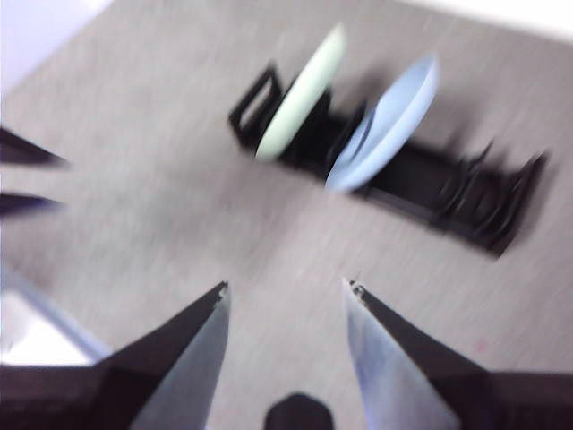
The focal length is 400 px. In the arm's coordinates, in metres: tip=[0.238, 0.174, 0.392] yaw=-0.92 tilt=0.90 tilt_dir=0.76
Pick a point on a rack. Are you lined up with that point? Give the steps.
Rack: pixel (447, 202)
Where the gripper would land if lowered straight down: (334, 400)
Offset right in the picture ≈ 0.159 m
Offset up in the picture ≈ 0.233 m
Picture right, in the arm's axes = (cos(yaw), sin(yaw)) = (cos(-0.92), sin(-0.92)) = (0.606, -0.796)
Picture up, in the arm's axes = (-sin(yaw), cos(yaw)) = (0.796, 0.606)
Move = offset right × picture right + offset up × picture up = 0.159 × (0.606, -0.796) + 0.233 × (0.796, 0.606) = (0.282, 0.015) m
Target = tip + move = (0.238, 0.174) + (0.282, 0.015) = (0.520, 0.189) m
Distance to move = √(0.282² + 0.015²) = 0.282 m
Lined up (within 0.02 m)? 0.282 ≥ 0.02, so no
